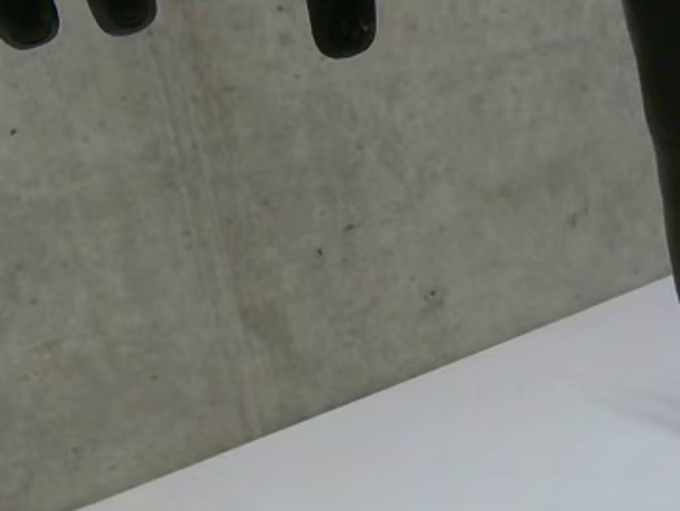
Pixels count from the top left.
camera to pixel 485,310 distance pls
[metres] -> approx. 0.808 meters
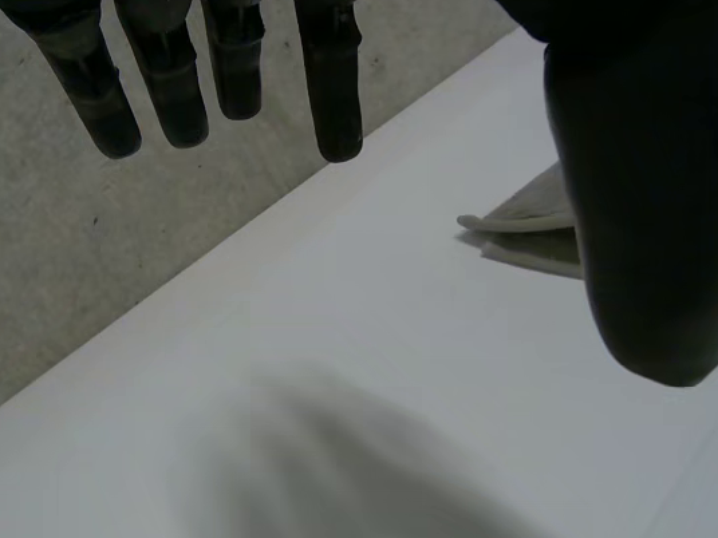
camera to pixel 548,426 distance pls
[metres] -> approx. 0.249 meters
